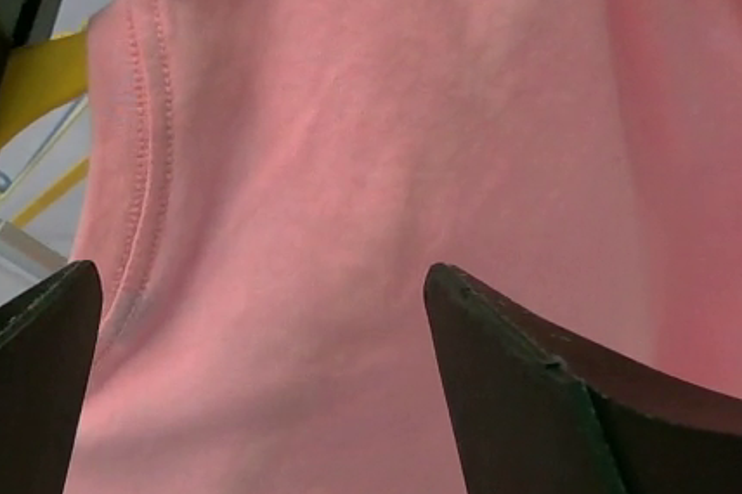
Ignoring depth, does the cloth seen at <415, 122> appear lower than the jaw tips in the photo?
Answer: no
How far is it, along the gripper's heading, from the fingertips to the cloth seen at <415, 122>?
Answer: ~0.056 m
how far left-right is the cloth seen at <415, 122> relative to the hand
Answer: right by 0.039 m
